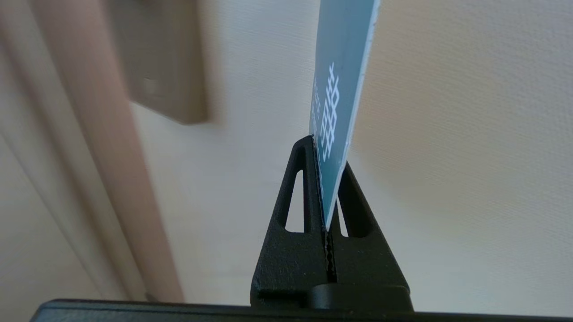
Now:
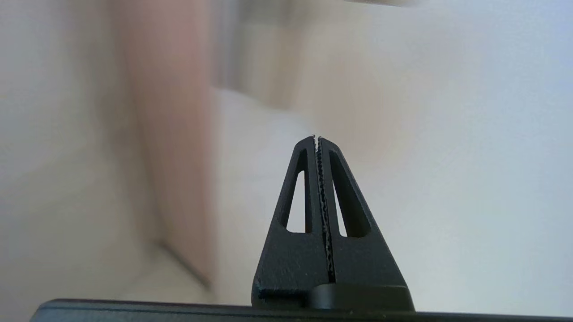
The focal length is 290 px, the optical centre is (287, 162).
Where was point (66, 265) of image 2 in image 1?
out of view
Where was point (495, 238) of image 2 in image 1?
out of view
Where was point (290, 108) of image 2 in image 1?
[213, 119]
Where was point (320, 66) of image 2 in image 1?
[232, 42]
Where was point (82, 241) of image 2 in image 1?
[35, 304]
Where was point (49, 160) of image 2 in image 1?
out of view
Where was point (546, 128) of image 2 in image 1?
out of view
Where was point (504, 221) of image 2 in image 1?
out of view
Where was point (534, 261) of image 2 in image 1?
out of view
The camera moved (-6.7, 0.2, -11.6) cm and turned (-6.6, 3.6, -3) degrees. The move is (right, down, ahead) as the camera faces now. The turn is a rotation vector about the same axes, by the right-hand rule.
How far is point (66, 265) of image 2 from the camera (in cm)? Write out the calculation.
In image 1: out of view, so can't triangulate
Depth by eye ≈ 70.0 cm
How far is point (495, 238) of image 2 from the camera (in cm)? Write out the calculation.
In image 1: out of view, so can't triangulate
Depth by eye ≈ 25.8 cm
